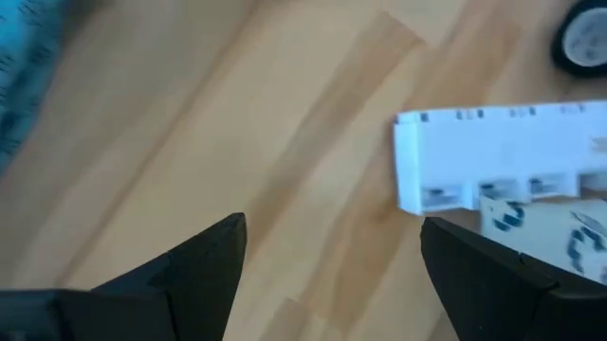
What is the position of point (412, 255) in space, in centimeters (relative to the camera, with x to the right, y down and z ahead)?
(6.4, 5.0, 18.6)

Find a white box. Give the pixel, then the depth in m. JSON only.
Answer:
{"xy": [493, 162], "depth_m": 0.169}

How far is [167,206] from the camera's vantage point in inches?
6.32

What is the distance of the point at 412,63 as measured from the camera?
0.186 metres

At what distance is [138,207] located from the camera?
15.8 centimetres

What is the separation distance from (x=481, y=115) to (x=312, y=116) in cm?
9.2

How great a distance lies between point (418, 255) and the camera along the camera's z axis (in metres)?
0.187

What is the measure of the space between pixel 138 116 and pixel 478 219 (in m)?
0.206

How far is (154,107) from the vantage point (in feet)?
0.522

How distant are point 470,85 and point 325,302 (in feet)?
0.529

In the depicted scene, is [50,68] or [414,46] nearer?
[50,68]

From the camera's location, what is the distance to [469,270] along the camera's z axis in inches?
3.11

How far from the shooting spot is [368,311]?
18.1 centimetres

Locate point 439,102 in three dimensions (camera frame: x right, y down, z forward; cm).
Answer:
(8.3, -4.4, 18.9)

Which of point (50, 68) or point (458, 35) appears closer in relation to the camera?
point (50, 68)

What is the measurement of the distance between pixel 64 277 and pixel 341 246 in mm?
144

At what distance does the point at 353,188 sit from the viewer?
7.05 inches
